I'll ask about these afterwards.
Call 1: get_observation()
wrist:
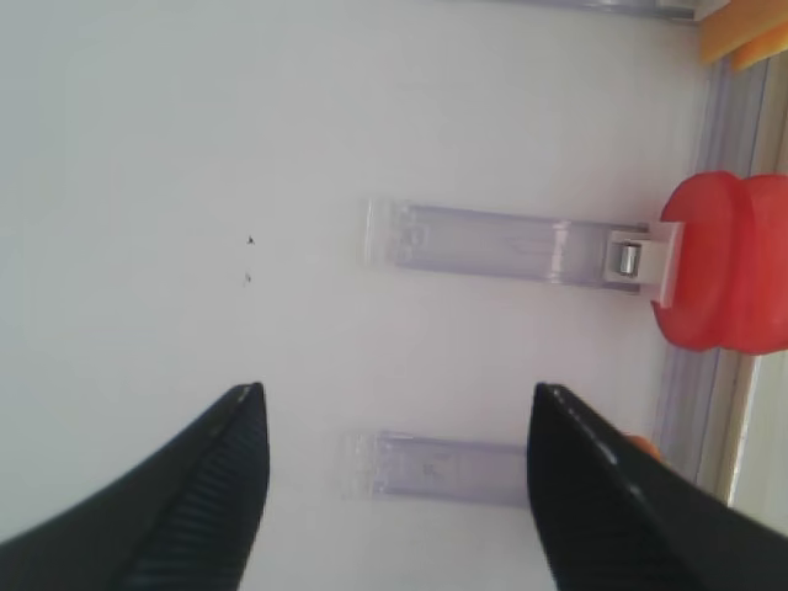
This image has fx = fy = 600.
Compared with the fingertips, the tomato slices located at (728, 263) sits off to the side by 13.1 centimeters right.
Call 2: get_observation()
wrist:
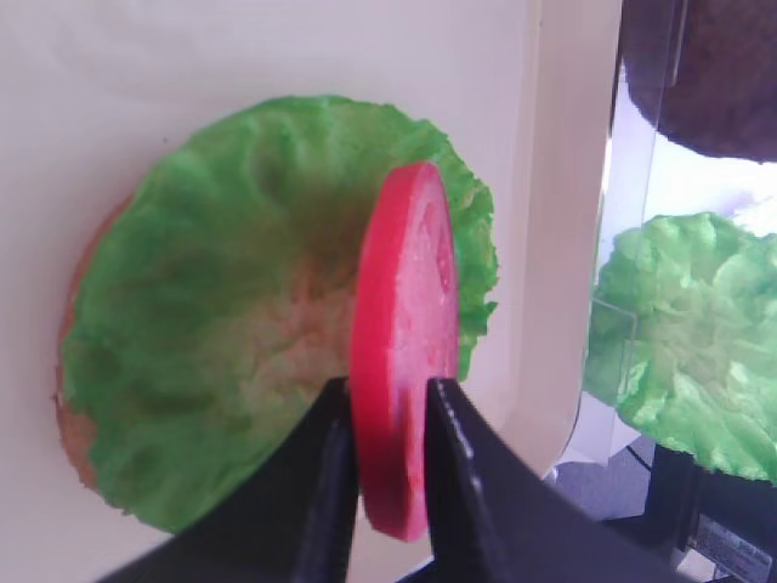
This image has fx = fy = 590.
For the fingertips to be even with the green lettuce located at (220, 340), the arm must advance 1.9 centimeters.
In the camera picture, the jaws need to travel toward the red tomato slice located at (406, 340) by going up.
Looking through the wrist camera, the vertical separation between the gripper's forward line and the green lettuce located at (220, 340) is 0.4 centimeters up.
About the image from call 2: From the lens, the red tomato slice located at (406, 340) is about 10.2 centimeters away.
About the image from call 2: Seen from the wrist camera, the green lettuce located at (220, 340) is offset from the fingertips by 4.0 centimeters left.
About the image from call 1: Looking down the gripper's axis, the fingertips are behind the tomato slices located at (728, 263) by 11.9 centimeters.
